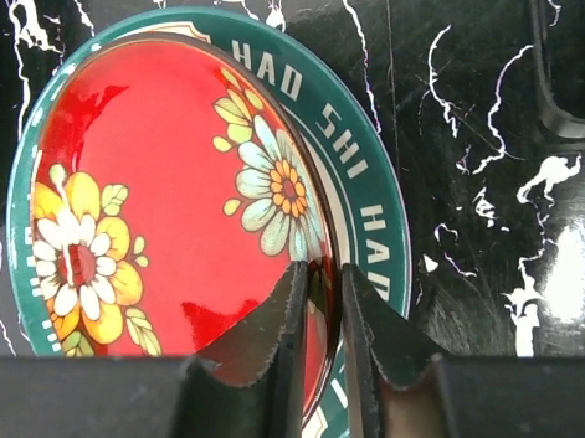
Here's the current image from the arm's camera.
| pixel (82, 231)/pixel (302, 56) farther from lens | pixel (82, 231) |
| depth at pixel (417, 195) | 7.2 inches |
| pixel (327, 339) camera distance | 5.6 inches |
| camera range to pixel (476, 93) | 6.7 inches |
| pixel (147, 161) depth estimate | 7.5 inches |
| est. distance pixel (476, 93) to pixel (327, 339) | 4.0 inches |
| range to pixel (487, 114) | 6.6 inches |
